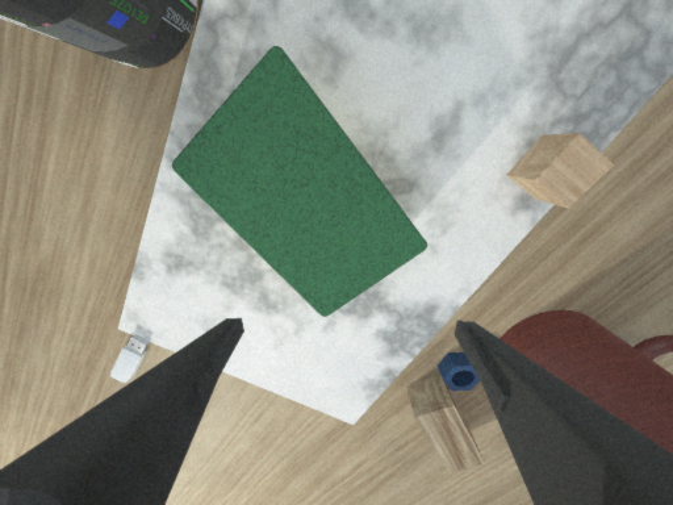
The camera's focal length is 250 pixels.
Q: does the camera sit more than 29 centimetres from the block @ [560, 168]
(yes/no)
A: no
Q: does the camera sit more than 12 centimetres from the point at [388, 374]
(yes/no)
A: yes
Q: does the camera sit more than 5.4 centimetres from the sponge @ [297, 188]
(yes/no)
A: yes
